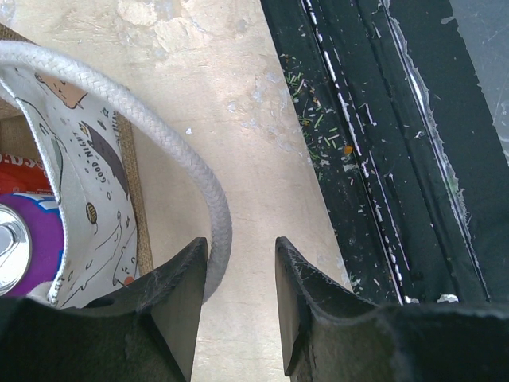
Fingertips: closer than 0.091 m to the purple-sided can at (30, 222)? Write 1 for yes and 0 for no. 0
